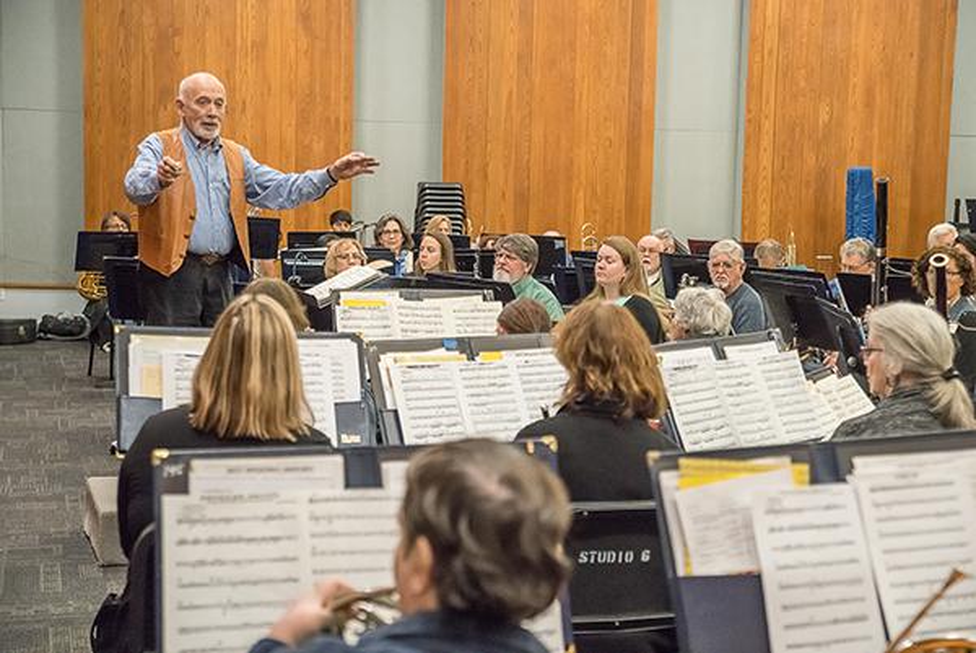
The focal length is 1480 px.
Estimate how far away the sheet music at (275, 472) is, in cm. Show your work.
Edge pixels: (187, 478), (344, 472)
True size ≈ 29.2 cm
Size in the image = √((344 − 187)² + (478 − 472)²) = 157 px
Depth = focal length × true size ÷ size in the image = 1480 × 29.2 ÷ 157 = 275.3 cm
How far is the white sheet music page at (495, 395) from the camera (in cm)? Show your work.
Edge pixels: (500, 360), (500, 439)
True size ≈ 25.1 cm
Size in the image = 439 − 360 = 79 px
Depth = focal length × true size ÷ size in the image = 1480 × 25.1 ÷ 79 = 470.2 cm
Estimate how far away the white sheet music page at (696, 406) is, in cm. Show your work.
Edge pixels: (694, 365), (706, 450)
True size ≈ 27.8 cm
Size in the image = √((706 − 694)² + (450 − 365)²) = 86 px
Depth = focal length × true size ÷ size in the image = 1480 × 27.8 ÷ 86 = 478.4 cm
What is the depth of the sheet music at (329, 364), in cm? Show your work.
Edge pixels: (333, 334), (334, 401)
True size ≈ 21.7 cm
Size in the image = √((334 − 333)² + (401 − 334)²) = 67 px
Depth = focal length × true size ÷ size in the image = 1480 × 21.7 ÷ 67 = 479.3 cm
